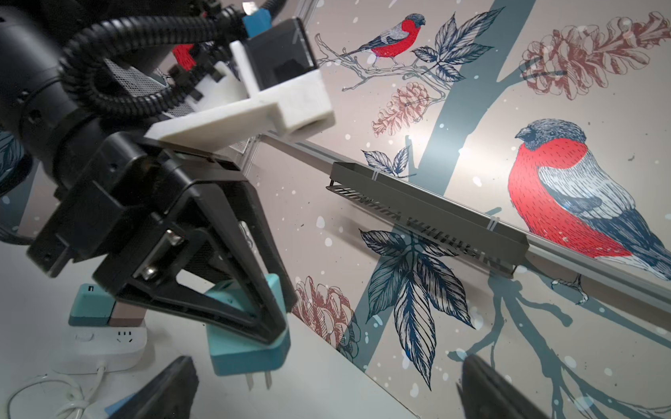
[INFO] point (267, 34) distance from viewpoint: 13 cm.
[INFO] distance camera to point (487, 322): 58 cm.
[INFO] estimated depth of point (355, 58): 82 cm.
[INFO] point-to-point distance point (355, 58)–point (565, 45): 50 cm.
